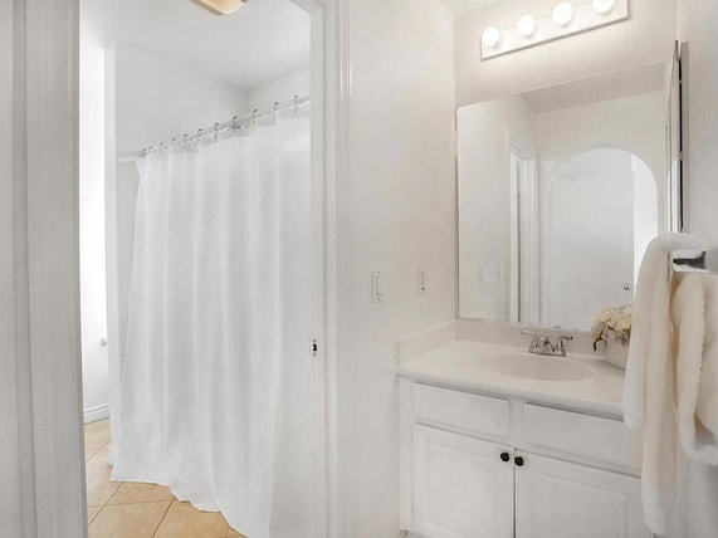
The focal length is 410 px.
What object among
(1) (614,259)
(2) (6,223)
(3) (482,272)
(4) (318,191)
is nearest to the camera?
(2) (6,223)

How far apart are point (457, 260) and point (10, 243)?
1806 mm

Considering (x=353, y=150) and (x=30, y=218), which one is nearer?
(x=30, y=218)

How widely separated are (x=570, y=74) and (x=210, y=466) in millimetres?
2586

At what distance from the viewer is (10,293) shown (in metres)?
0.72

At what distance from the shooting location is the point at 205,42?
8.20ft

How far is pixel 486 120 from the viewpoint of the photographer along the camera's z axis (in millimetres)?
2052

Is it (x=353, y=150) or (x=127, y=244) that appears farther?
(x=127, y=244)

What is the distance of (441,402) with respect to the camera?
1.56 metres

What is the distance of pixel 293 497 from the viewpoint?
1796 millimetres

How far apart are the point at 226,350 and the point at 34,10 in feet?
5.13

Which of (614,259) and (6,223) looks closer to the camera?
(6,223)

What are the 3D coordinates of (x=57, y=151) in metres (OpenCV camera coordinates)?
(-0.55, -0.22, 0.77)

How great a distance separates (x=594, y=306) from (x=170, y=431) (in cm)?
229

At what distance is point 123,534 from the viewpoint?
1.94 meters

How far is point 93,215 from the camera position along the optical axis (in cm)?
335

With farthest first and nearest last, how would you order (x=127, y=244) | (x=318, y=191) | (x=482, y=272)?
1. (x=127, y=244)
2. (x=482, y=272)
3. (x=318, y=191)

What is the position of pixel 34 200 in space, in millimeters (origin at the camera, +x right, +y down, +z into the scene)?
(-572, -121, 736)

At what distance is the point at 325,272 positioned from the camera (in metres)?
1.40

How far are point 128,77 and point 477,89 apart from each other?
208cm

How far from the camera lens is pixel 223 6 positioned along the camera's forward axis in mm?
1060

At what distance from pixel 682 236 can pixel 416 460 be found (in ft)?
4.37

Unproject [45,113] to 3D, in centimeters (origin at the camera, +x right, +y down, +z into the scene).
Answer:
(-56, -28, 75)
